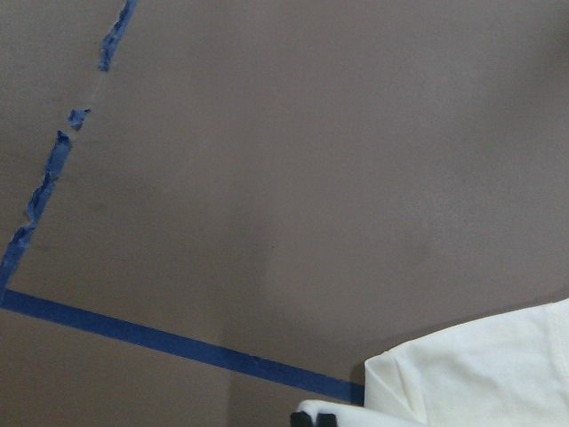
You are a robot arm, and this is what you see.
Prompt: the depth at the surface at column 80, row 169, in inches? Digits only.
Response: 9.3

Prompt: Report the depth value at the surface at column 372, row 223. Answer in inches. Digits only.
Response: 9.9

Prompt: The surface at column 170, row 270 is how far from the camera, in inches? Digits only.
Response: 9.0

Prompt: Do you think the surface at column 75, row 333 or the surface at column 126, row 33 is closer to the camera?
Response: surface at column 75, row 333

Prompt: Range to the surface at column 16, row 137, in inches? Digits only.
Response: 9.4

Prompt: Checking: how far is the surface at column 459, row 19 from my camera right now, in inches? Digits only.
Response: 11.8

